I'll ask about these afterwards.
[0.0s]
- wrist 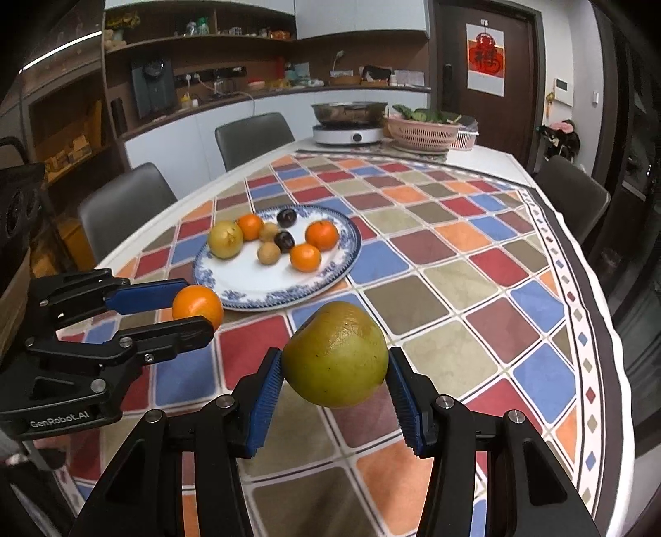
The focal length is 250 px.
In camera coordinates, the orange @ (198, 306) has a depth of 133 mm.
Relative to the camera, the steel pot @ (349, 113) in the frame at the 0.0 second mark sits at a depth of 649 mm.
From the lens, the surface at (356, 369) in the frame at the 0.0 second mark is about 94 mm away.
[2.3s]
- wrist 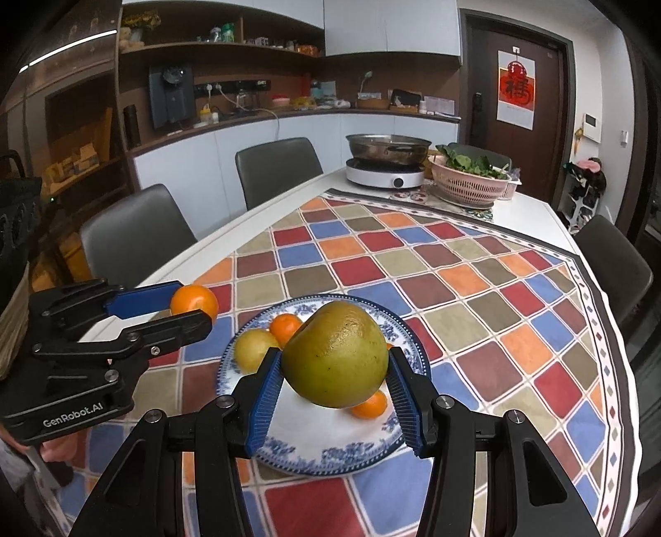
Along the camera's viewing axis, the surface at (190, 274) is 405 mm out.
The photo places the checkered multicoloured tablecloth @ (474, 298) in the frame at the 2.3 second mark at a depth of 335 mm.
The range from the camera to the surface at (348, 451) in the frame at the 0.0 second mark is 150 mm.
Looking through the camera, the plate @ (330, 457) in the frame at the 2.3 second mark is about 176 mm away.
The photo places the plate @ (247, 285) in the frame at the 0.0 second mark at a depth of 277 mm.
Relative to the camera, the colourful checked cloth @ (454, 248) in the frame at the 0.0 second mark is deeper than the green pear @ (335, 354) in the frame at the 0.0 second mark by 217 mm.
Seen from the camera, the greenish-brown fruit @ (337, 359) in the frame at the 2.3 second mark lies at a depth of 98 mm.
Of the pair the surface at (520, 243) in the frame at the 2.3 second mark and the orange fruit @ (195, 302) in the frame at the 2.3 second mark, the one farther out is the surface at (520, 243) in the frame at the 2.3 second mark.
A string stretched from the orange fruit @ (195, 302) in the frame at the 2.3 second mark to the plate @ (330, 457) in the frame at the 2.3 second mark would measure 159 mm.
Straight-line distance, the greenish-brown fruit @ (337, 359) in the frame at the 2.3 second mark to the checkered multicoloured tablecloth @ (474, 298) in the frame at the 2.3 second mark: 314 mm.
